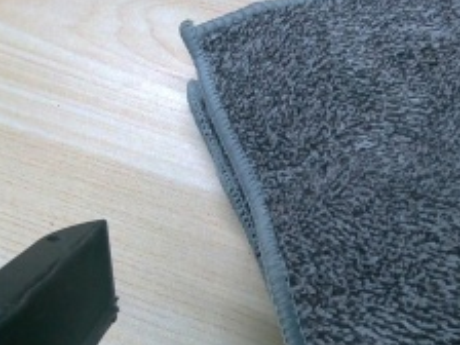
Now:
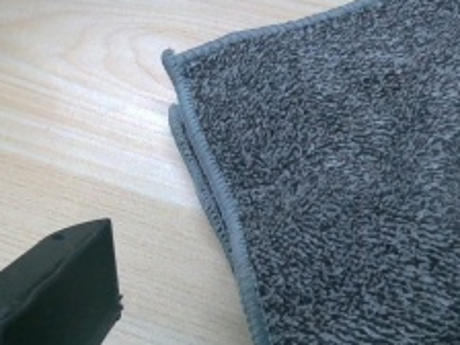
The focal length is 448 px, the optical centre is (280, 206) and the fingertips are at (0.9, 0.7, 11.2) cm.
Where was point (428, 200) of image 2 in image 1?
out of view
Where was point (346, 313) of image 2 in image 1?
[383, 305]
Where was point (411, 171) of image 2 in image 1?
[452, 153]
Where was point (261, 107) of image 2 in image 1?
[288, 83]
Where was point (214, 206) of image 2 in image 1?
[237, 188]
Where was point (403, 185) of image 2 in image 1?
[443, 168]
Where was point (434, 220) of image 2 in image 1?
out of view
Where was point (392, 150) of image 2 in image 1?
[429, 130]
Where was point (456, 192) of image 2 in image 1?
out of view
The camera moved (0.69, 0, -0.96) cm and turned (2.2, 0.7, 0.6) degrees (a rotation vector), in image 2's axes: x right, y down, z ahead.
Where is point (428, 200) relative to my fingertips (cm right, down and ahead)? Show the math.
In image 1: out of view, so can't triangulate
Depth by eye ~ 13.3 cm
Right of the camera = (x - centre x) * depth / focal length = (428 - 280) * 13.3 / 448 = 4.4 cm
Down from the camera = (y - centre y) * depth / focal length = (200 - 206) * 13.3 / 448 = -0.2 cm
Offset = (right, down, depth) - fingertips = (4.4, -0.2, 13.3) - (0.9, 0.7, 11.2) = (3.5, -0.9, 2.1) cm
Between the fingers? no
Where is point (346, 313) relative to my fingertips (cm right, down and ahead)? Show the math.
In image 1: (383, 305)
Lens distortion: small
Without the rotation = (383, 305) rotated by (-2.2, -0.7, -0.6) degrees = (379, 322)
Parallax in x = 379 - 346 = 33 px
Pixels from centre = 379 - 280 = 99 px
Depth = (focal length * move right - pixels from centre * move ahead) / parallax = (448 * 0.69 - 99 * (-0.96)) / 33 = (309.12 - (-95.04)) / 33 = 404.16 / 33 = 12.2 cm
Right of the camera = (x - centre x) * depth / focal length = (346 - 280) * 12.2 / 448 = 1.8 cm
Down from the camera = (y - centre y) * depth / focal length = (313 - 206) * 12.2 / 448 = 2.9 cm
Offset = (right, down, depth) - fingertips = (1.8, 2.9, 12.2) - (0.9, 0.7, 11.2) = (0.9, 2.2, 1.0) cm
Between the fingers? no
